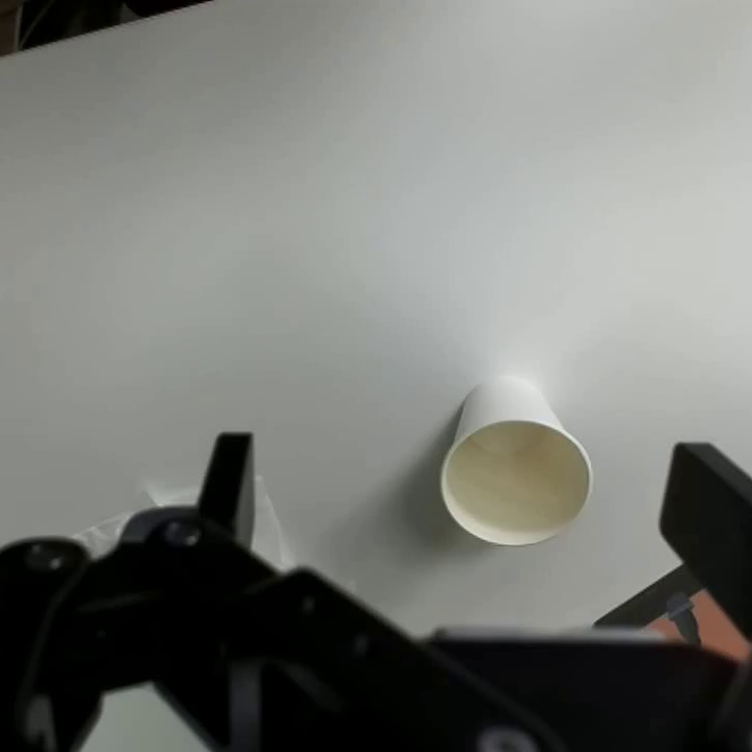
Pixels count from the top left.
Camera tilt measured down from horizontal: 68 deg
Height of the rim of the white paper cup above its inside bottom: 0.097m
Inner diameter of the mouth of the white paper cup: 0.076m
